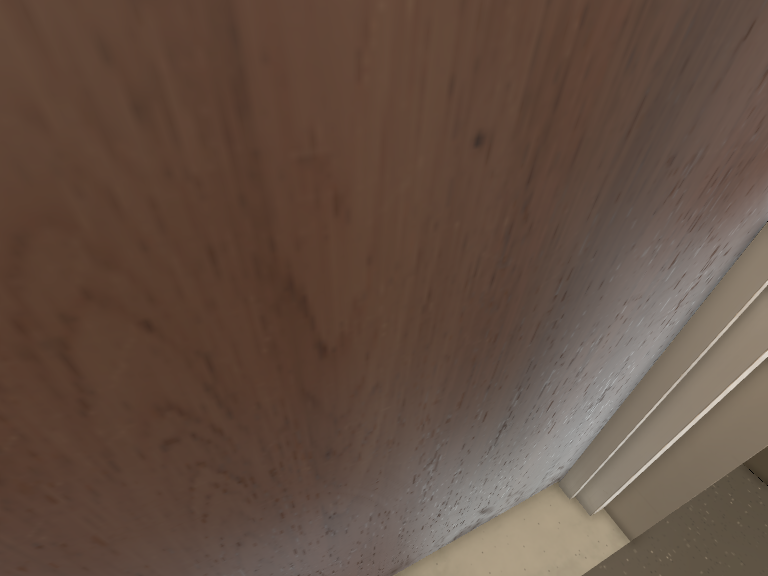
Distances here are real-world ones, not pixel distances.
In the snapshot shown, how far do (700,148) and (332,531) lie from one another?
0.390 metres

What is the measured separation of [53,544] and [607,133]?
32.6cm

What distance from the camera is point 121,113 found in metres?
0.099

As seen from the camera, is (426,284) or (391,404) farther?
(391,404)

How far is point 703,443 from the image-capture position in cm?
48.4

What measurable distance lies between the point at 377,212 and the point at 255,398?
10.7 centimetres

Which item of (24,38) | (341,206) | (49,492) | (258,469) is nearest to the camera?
(24,38)

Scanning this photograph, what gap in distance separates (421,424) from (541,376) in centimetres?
11.8

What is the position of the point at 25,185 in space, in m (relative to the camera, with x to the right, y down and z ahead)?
(-0.089, -0.025, 0.100)

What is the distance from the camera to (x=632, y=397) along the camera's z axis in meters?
0.508

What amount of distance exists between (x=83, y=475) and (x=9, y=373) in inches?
2.75

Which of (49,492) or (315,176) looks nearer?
(315,176)

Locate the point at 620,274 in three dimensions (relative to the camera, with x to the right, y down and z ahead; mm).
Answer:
(166, -9, 282)

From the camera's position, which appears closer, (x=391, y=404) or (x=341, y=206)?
(x=341, y=206)

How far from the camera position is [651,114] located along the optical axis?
0.188 meters

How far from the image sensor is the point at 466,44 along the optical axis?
127 mm

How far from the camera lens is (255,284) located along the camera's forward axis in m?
0.149

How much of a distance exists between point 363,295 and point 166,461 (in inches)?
4.90

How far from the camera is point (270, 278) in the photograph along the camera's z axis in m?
0.150

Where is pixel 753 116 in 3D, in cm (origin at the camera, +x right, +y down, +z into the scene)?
(21.0, -9.8, 22.8)

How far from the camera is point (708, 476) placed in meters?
0.489

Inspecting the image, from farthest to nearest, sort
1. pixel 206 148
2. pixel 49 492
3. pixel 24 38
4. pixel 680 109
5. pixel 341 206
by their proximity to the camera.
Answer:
1. pixel 680 109
2. pixel 49 492
3. pixel 341 206
4. pixel 206 148
5. pixel 24 38

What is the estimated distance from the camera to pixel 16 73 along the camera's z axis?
8.6cm
